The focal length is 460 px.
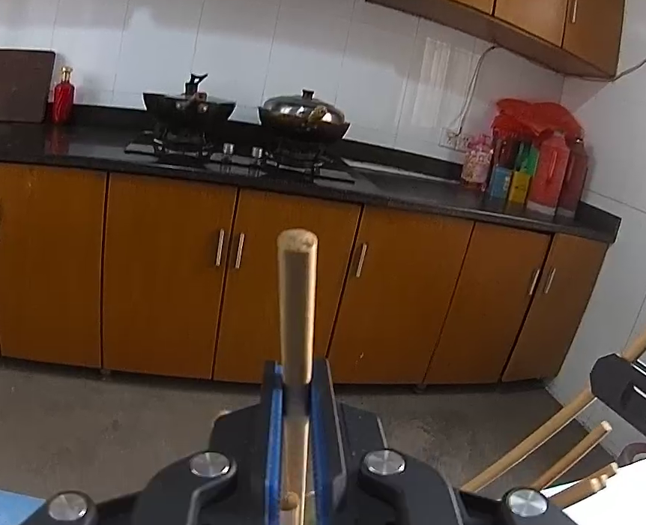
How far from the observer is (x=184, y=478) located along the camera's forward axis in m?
0.073

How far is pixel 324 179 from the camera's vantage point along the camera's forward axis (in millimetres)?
1435

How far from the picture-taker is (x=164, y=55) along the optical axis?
1.601 m

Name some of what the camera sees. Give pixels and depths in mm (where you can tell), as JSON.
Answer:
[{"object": "upright wooden chopstick", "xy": [295, 313]}, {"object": "dark countertop", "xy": [12, 145], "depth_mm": 1159}, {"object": "wok", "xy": [188, 107], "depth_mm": 1307}, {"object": "white-tiled wall", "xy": [117, 36], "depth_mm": 1525}]

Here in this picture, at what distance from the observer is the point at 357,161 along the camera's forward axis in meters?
1.948

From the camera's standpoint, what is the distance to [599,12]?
1563mm

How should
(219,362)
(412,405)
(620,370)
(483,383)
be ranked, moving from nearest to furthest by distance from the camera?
(620,370) < (219,362) < (412,405) < (483,383)

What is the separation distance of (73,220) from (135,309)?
0.343 m

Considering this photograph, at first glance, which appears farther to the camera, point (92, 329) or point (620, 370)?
point (92, 329)

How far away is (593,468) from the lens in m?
1.460

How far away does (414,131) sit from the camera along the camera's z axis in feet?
6.434

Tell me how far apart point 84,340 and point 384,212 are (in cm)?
106.2

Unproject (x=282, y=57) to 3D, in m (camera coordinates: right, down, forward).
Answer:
(-0.153, -0.824, 1.719)

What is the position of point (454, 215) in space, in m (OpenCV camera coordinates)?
(0.442, -0.156, 1.497)

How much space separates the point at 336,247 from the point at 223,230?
0.352m

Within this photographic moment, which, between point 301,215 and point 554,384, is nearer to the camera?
point 301,215

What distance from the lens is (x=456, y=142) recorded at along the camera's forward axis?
2.025 meters

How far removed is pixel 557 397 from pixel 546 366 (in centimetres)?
19.3
